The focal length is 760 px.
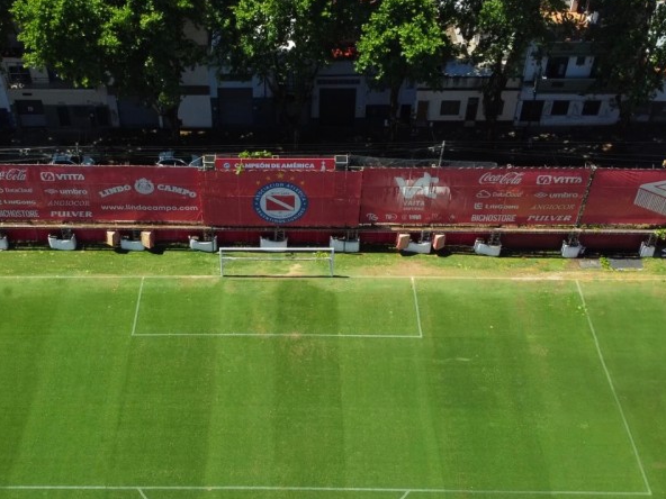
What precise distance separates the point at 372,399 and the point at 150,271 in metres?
12.0

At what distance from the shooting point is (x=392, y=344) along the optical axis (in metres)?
30.9

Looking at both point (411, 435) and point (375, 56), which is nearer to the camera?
point (411, 435)

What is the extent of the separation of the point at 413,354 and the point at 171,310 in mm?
10193

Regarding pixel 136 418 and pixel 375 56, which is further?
pixel 375 56

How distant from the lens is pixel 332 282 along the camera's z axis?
3377 centimetres

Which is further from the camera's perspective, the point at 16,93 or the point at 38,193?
the point at 16,93

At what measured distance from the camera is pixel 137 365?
29.3m

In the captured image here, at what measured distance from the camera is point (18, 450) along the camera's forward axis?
26.0 meters

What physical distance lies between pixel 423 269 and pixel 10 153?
27007 millimetres

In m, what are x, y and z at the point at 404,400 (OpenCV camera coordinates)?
(2.63, 5.65, 28.72)

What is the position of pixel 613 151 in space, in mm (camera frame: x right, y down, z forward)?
(16977, -5986, 47901)

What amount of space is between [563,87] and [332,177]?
2179 centimetres

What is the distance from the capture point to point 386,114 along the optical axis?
49561mm

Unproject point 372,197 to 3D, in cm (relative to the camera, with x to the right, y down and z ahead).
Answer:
(177, -236, 3458)

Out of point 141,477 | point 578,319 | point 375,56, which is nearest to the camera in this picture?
point 141,477

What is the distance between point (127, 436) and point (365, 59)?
22251 mm

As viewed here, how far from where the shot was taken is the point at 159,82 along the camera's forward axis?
129 feet

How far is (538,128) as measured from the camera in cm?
5028

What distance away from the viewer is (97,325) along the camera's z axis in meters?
30.9

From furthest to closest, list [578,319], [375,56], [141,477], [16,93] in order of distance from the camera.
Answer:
[16,93], [375,56], [578,319], [141,477]

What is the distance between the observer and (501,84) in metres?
45.7

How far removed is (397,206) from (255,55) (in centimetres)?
1171
